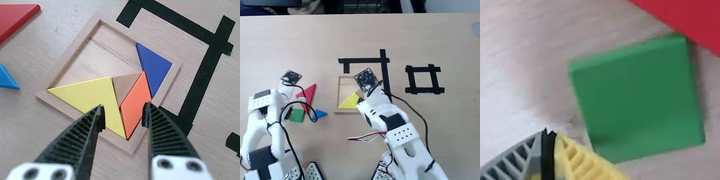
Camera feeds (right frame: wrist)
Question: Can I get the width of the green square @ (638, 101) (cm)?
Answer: roughly 3.7 cm

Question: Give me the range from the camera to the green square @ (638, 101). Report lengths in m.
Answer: roughly 0.124 m

